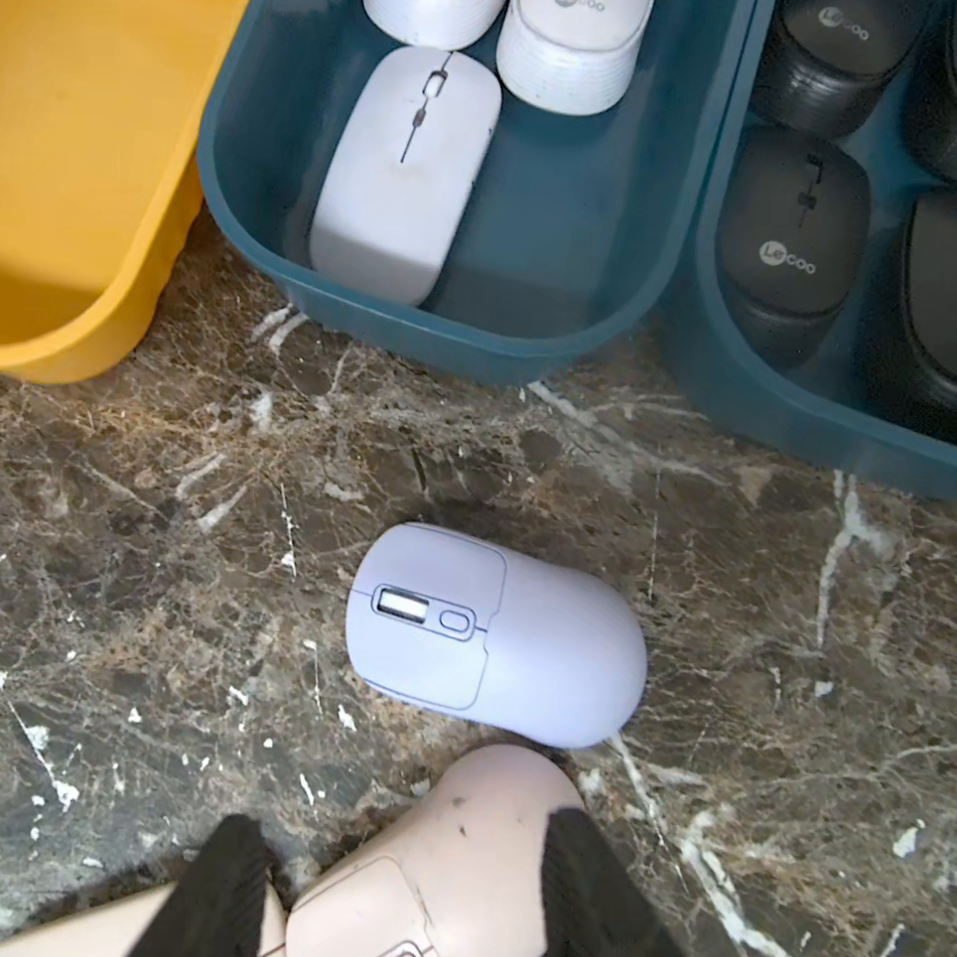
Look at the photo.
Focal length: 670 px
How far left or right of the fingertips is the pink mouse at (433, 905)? Right by 0.9 centimeters
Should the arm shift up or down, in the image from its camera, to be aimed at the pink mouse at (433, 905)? Down
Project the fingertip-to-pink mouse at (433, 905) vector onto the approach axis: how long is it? ~6.5 centimeters
